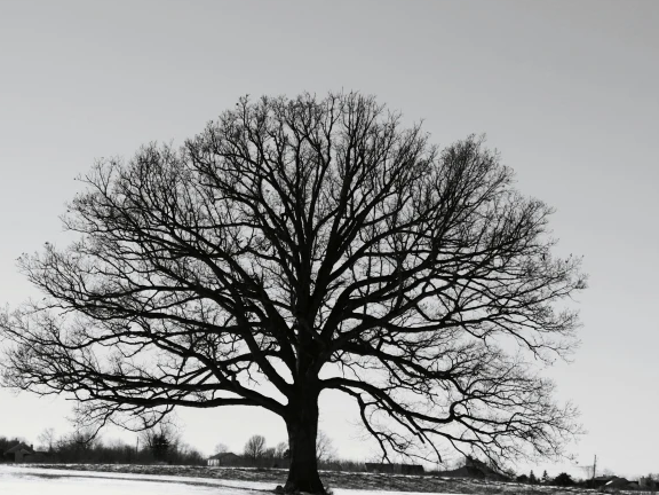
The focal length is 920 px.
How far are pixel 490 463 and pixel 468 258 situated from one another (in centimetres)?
567

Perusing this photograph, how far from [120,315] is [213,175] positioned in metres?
4.53

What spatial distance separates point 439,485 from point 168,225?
76.9 ft

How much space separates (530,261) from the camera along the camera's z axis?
24510 millimetres

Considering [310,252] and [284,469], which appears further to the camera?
[284,469]

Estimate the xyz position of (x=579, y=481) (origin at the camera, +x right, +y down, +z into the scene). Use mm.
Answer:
(21271, 19908, 78215)

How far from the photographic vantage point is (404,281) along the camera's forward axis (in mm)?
24568

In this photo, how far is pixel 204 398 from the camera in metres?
25.1

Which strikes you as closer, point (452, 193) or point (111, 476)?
point (452, 193)

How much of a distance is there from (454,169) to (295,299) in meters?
5.57

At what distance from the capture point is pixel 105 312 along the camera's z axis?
24.2m

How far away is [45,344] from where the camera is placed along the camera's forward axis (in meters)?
24.1

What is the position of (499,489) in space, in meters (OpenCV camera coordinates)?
(7.98, 11.36, 43.12)

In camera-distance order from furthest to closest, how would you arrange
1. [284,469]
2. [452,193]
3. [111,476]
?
[284,469] > [111,476] > [452,193]

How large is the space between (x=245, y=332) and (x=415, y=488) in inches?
726

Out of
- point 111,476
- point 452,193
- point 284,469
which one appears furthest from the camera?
point 284,469

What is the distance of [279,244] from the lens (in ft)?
83.7

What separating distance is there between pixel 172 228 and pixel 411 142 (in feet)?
23.1

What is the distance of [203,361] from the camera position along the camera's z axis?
959 inches

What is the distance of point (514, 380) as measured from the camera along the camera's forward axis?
2487 centimetres

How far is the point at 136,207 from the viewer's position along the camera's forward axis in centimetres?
2436

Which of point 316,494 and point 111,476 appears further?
point 111,476

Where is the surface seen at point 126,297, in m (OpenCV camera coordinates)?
(-5.40, 1.32, 24.42)
